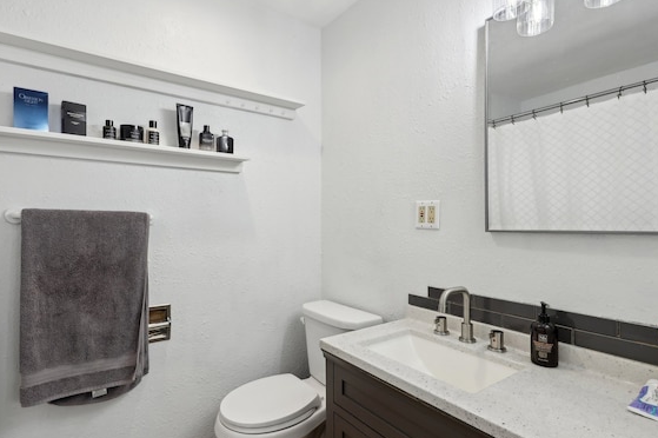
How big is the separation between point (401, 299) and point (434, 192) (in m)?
0.52

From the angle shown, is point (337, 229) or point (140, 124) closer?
point (140, 124)

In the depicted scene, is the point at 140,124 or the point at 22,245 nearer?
the point at 22,245

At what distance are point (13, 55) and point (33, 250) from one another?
75 centimetres

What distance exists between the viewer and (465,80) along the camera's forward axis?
1.38 metres

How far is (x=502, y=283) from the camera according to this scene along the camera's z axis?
1.25 meters

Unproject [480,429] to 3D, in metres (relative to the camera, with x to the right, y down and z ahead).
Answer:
(0.34, 0.47, 0.77)

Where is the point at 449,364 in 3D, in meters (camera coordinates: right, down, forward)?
(0.43, 0.52, 1.23)

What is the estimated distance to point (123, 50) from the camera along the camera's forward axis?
151 centimetres

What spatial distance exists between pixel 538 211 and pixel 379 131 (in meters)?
0.83

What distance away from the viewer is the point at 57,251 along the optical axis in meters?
1.29

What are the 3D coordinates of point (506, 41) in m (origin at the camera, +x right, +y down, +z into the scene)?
(0.63, -0.63, 1.26)

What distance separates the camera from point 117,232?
55.4 inches

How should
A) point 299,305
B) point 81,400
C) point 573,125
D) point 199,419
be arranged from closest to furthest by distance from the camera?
point 573,125 < point 81,400 < point 199,419 < point 299,305

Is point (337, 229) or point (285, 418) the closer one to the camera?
point (285, 418)

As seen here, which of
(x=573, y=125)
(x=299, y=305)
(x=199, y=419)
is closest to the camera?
(x=573, y=125)

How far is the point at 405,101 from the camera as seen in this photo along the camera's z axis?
1.60m

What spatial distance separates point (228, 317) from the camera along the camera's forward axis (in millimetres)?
1762

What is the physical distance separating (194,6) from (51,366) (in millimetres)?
1744

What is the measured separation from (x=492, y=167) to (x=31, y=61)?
1.82 metres

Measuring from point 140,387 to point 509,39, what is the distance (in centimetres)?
209

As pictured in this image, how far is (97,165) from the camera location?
1432mm

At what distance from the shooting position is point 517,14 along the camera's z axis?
1.19 metres
